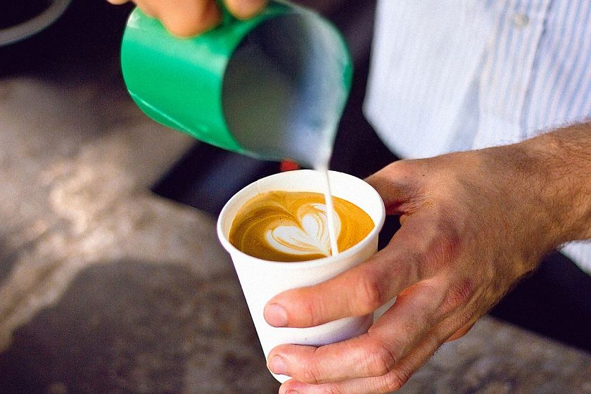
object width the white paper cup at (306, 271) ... 80 mm
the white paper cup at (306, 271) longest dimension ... 114 mm
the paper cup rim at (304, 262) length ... 84 mm
